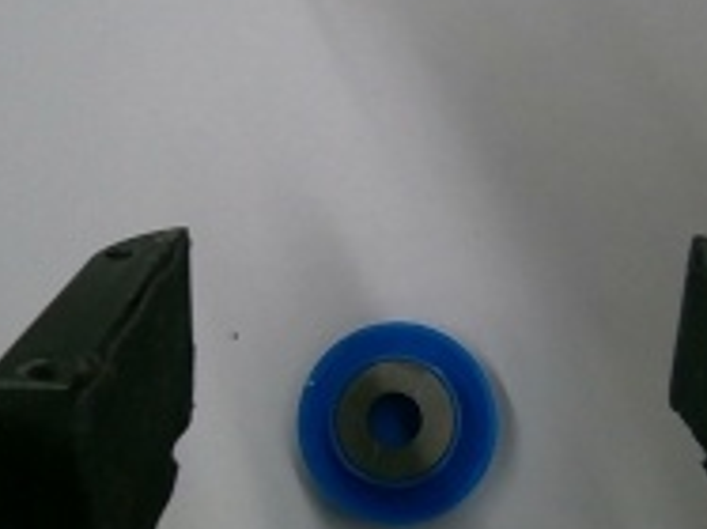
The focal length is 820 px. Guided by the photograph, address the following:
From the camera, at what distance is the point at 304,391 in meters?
0.126

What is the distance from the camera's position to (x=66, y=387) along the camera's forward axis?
6.5 centimetres

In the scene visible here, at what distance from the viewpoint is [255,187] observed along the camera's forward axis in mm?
145

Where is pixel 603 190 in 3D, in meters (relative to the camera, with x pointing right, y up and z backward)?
(0.042, 0.012, -0.138)

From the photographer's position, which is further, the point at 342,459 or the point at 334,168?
the point at 334,168

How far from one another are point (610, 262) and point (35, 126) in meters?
0.107

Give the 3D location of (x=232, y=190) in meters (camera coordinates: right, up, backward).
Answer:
(-0.021, 0.013, -0.145)

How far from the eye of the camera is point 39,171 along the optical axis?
0.150 meters

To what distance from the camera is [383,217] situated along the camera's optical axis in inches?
5.53

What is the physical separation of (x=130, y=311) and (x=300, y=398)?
0.167 ft

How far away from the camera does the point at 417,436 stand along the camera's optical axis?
0.396 feet

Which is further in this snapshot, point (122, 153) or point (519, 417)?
point (122, 153)

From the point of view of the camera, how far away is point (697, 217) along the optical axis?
0.135m

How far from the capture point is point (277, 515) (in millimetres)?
128

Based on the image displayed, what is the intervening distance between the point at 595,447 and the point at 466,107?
6.1cm

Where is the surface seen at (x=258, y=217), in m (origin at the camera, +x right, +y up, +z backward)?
(-0.016, 0.008, -0.143)

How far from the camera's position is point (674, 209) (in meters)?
0.135

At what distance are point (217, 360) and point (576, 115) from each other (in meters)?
0.074

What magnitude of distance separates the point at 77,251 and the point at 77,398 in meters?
0.085

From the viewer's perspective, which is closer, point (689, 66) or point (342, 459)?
point (342, 459)

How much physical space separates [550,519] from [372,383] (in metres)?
0.033
